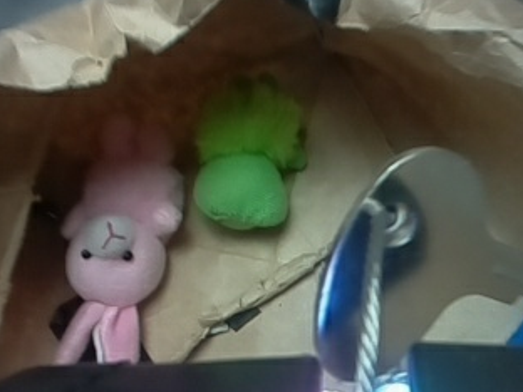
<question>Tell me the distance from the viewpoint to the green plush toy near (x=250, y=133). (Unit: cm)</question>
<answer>~22.2 cm</answer>
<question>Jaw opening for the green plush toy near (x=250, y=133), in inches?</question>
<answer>~1.7 in</answer>
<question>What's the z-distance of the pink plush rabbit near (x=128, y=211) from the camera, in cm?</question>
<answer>~21.8 cm</answer>
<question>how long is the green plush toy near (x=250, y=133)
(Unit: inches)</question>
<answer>~2.4 in</answer>
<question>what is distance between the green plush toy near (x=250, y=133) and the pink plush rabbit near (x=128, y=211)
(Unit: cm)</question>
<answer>~5.8 cm</answer>
